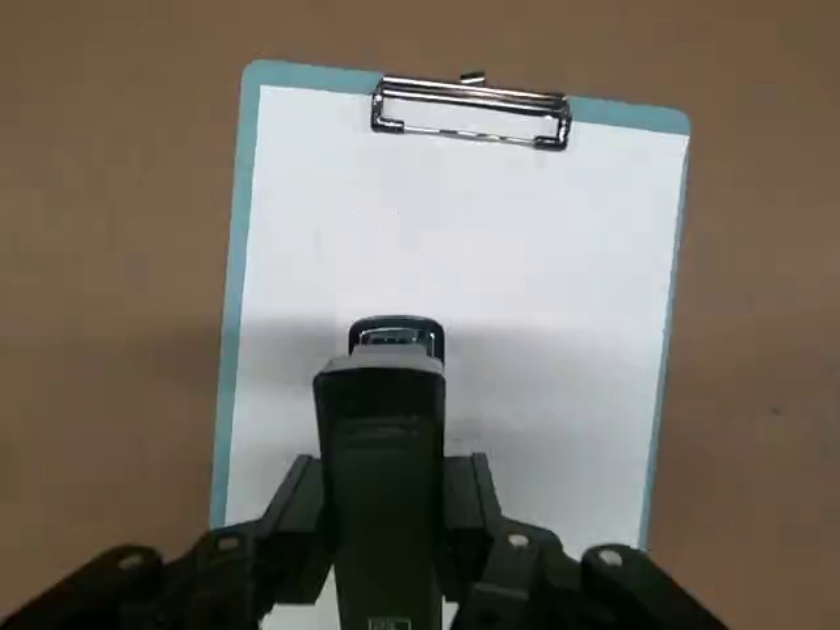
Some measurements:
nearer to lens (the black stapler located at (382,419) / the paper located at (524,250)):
black stapler
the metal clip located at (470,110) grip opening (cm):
3
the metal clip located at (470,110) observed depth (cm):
24
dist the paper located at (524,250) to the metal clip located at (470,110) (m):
0.07
